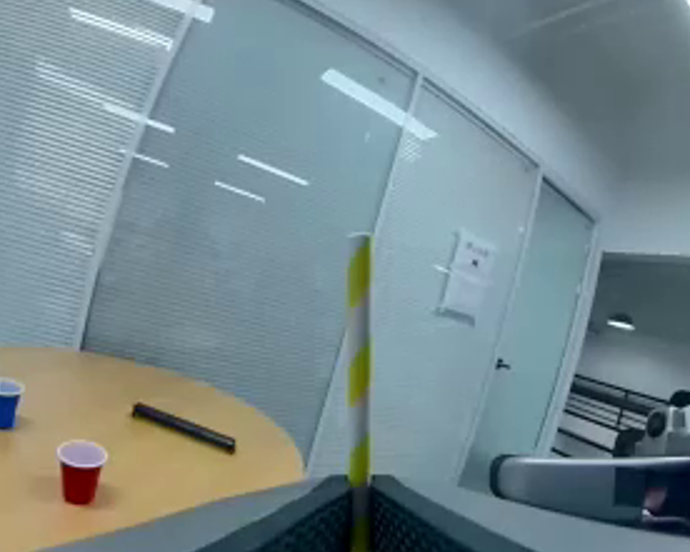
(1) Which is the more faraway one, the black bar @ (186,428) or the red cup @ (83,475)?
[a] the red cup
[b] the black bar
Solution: [b] the black bar
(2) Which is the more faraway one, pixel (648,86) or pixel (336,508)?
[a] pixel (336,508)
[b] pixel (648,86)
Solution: [b] pixel (648,86)
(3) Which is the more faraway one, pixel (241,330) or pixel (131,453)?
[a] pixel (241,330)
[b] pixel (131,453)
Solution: [a] pixel (241,330)
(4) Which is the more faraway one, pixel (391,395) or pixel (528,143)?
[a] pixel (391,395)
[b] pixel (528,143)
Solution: [b] pixel (528,143)
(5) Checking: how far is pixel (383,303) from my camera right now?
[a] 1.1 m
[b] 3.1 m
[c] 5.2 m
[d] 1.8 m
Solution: [d] 1.8 m
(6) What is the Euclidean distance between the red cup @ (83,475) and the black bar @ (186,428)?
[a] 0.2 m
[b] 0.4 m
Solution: [b] 0.4 m
